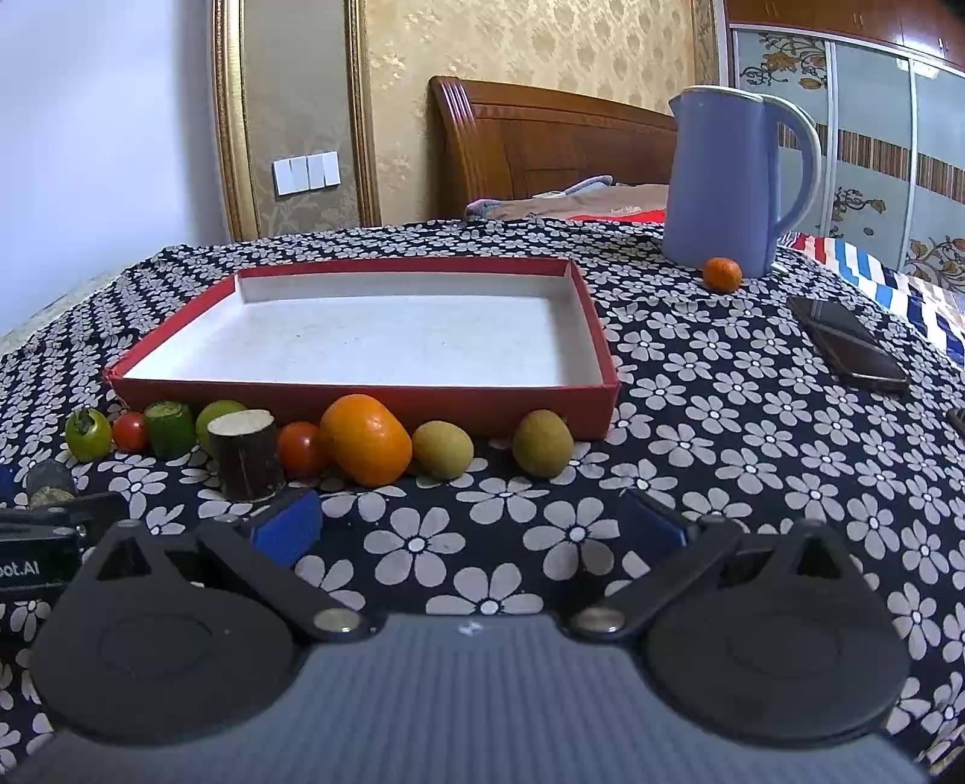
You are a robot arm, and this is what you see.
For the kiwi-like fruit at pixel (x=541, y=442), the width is 2.8 cm.
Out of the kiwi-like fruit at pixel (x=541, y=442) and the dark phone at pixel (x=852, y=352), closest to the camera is the kiwi-like fruit.
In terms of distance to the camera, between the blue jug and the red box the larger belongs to the blue jug.
